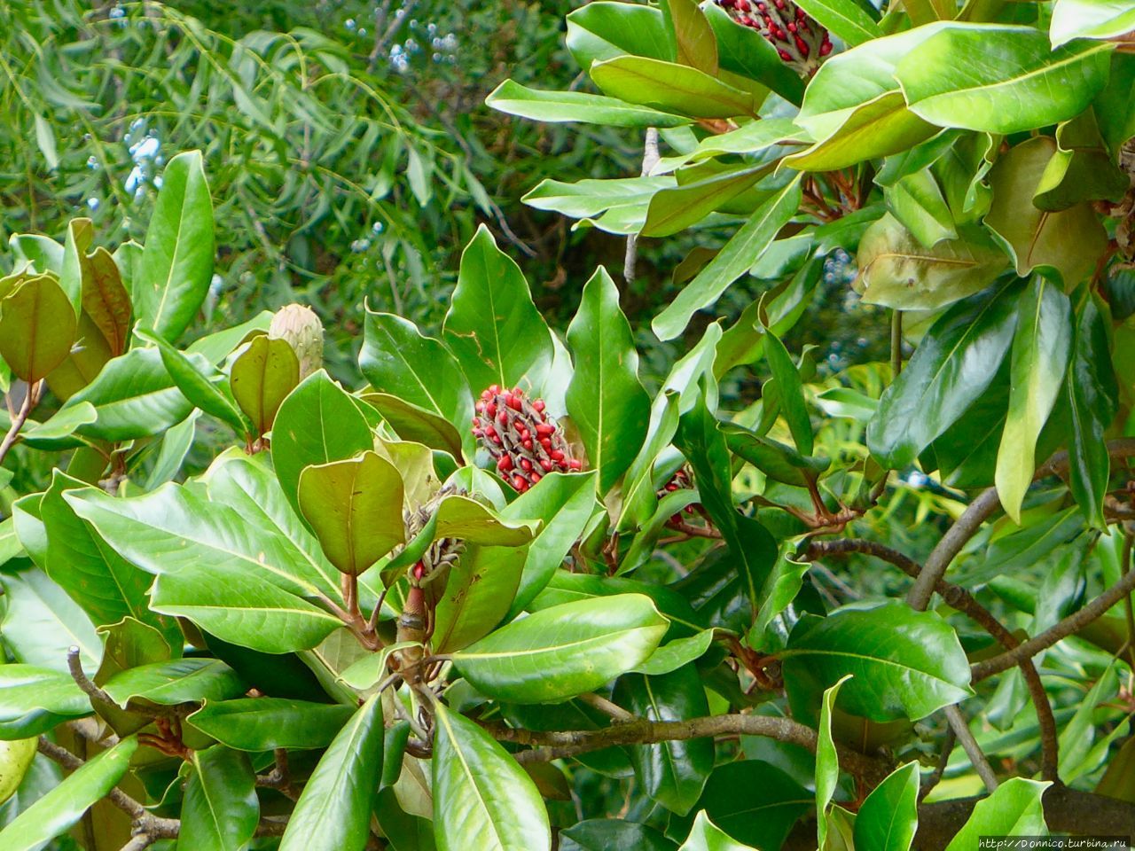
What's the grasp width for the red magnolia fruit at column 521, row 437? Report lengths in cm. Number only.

4.9

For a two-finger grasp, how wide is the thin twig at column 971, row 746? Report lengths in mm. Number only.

11

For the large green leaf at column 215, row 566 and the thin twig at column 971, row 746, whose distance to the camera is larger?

thin twig

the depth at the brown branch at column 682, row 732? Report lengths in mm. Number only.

1198

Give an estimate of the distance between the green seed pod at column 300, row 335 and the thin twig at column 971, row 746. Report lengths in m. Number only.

0.600

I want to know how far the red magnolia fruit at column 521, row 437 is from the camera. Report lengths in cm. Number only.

125.7

